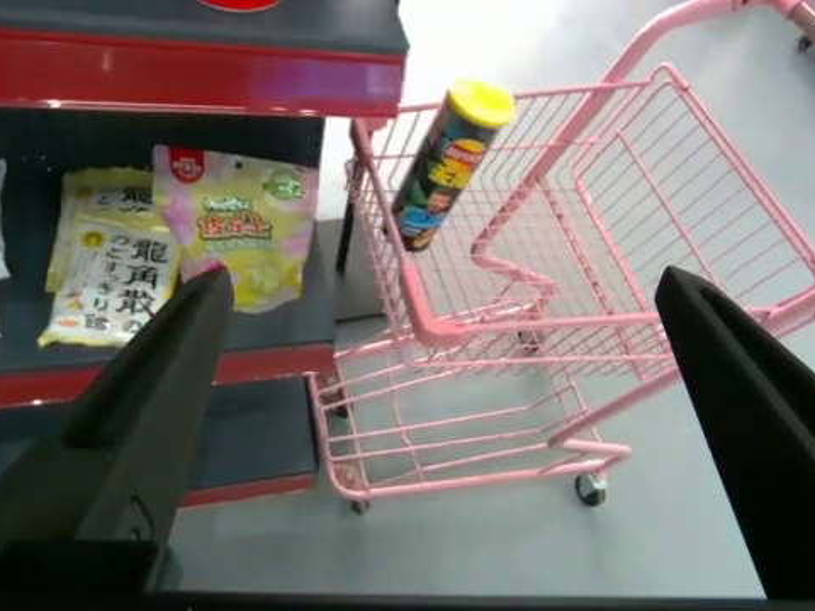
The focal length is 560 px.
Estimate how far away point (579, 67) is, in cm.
222.1
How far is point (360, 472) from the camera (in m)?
1.046
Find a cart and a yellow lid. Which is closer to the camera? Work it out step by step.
Cart: at (622, 221), depth ~ 172.9 cm
Yellow lid: at (483, 104), depth ~ 53.2 cm
Compare the depths: 53.2 < 172.9
Closer: yellow lid
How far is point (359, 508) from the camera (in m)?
1.067
